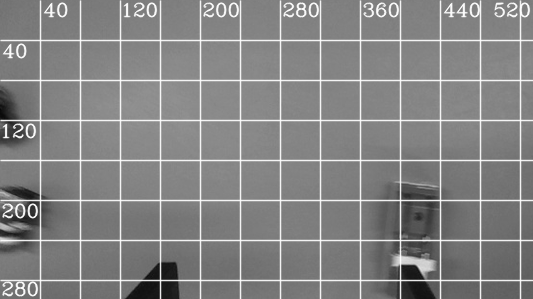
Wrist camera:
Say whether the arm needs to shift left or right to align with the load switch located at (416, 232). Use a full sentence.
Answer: Relative to the gripper, the load switch located at (416, 232) is on the right.
